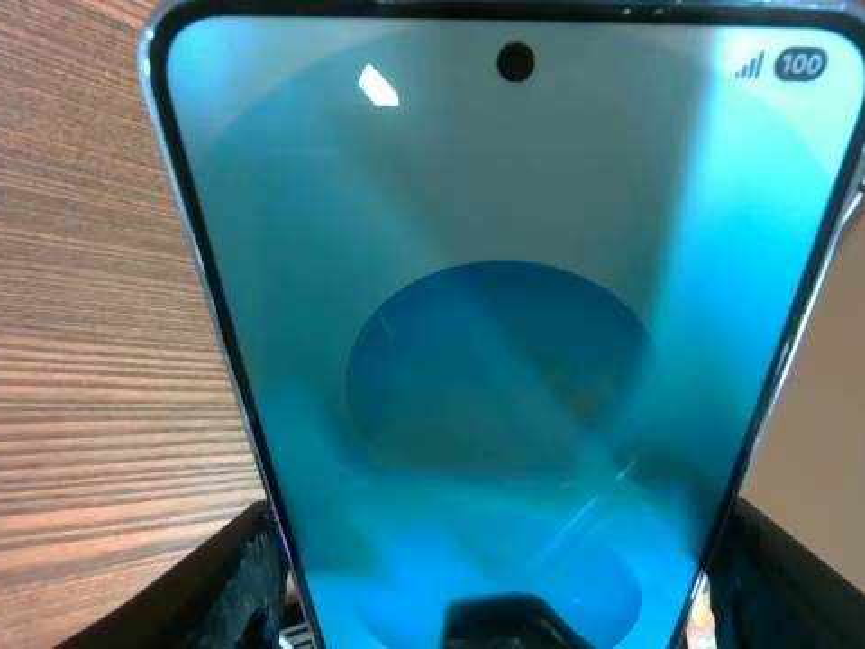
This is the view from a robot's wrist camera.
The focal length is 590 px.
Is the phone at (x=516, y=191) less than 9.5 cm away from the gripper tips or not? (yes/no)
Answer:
Yes.
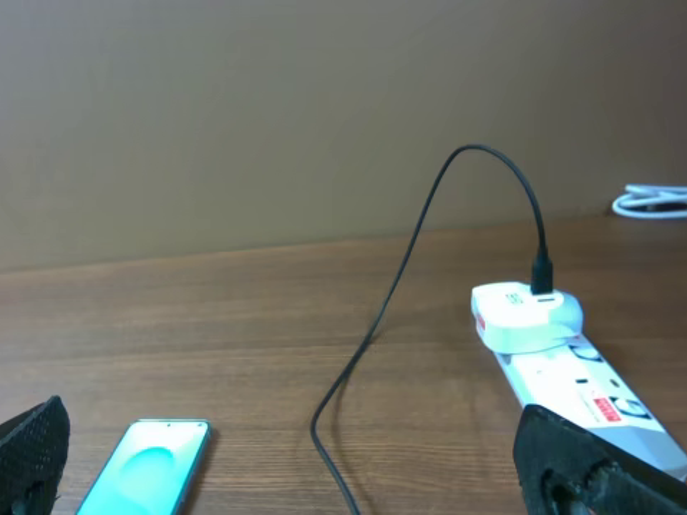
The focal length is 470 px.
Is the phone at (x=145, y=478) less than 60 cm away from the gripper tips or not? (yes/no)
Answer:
Yes.
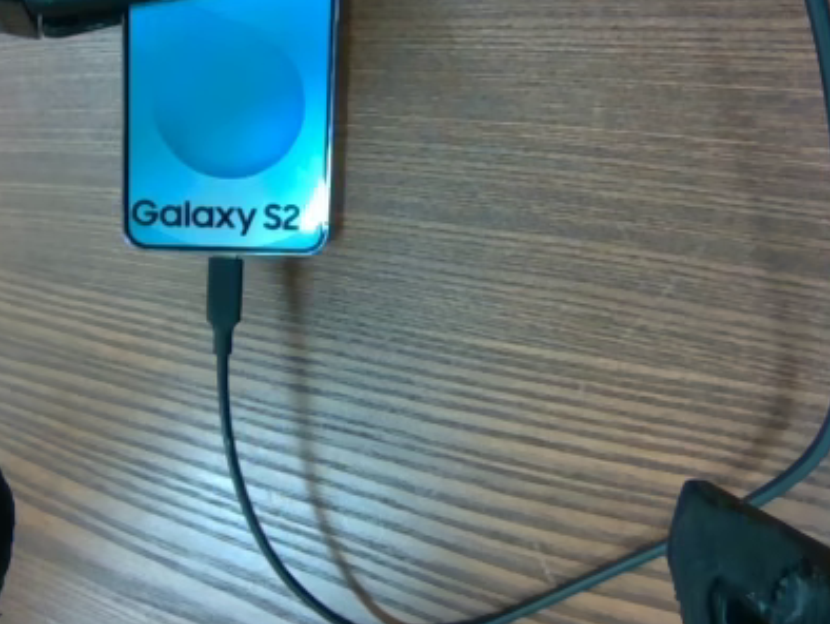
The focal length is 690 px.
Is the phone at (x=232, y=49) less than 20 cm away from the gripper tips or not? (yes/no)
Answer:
Yes.
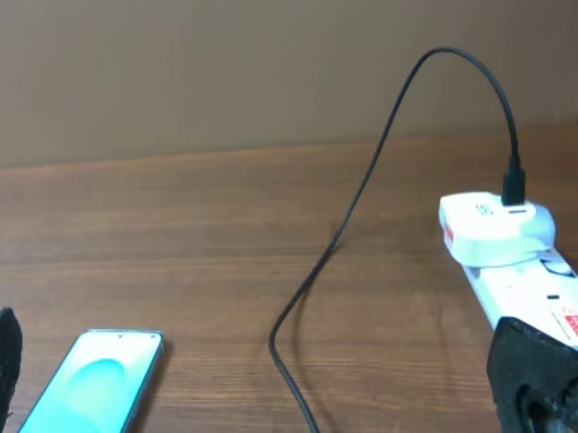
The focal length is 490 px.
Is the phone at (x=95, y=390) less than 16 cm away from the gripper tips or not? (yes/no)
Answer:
No.
